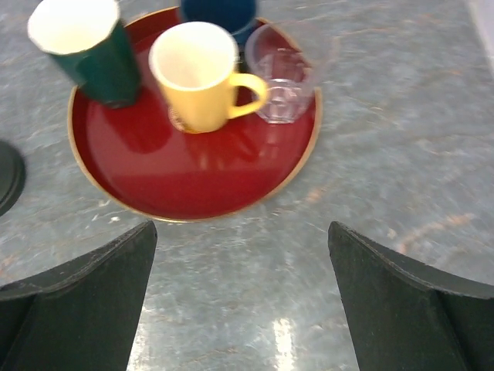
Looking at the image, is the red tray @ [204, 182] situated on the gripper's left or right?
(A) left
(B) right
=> (A)
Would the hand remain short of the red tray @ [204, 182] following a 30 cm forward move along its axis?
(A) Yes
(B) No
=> (B)
